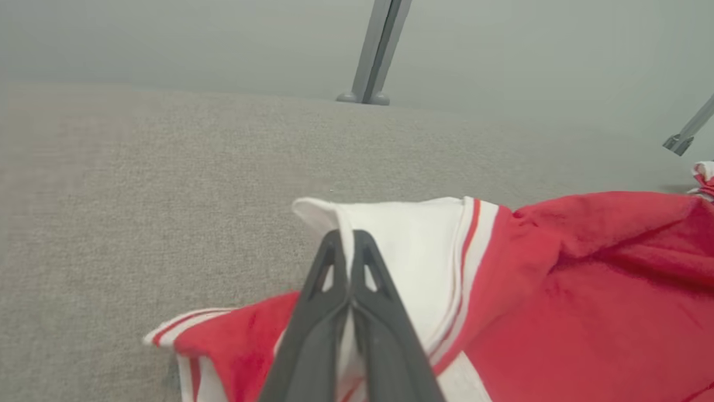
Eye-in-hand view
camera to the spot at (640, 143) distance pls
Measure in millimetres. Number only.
537

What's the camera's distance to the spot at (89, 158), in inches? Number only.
9.3

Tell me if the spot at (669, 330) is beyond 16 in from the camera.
No.

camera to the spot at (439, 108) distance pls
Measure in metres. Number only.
0.807

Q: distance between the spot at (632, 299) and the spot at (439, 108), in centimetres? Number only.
62.0

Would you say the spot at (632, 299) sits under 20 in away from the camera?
Yes.

